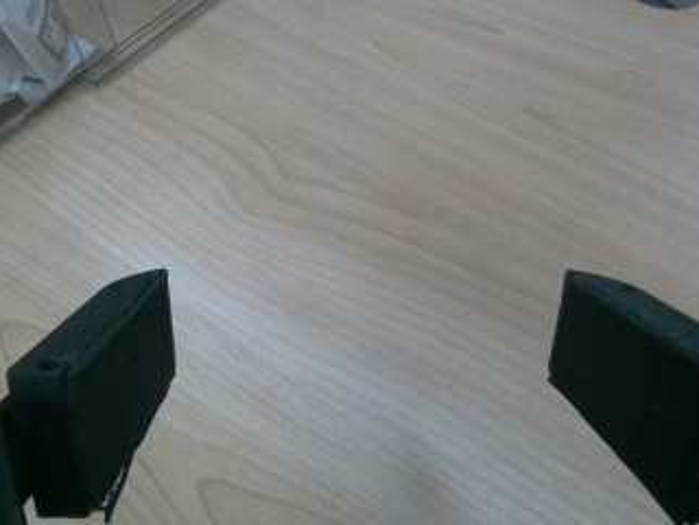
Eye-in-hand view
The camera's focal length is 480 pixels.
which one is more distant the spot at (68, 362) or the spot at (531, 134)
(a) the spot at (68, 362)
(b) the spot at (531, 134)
b
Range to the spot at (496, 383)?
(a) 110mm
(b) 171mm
b
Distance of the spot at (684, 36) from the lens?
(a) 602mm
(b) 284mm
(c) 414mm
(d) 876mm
b
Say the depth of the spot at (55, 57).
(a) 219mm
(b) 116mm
a
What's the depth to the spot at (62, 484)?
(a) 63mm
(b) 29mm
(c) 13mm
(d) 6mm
a
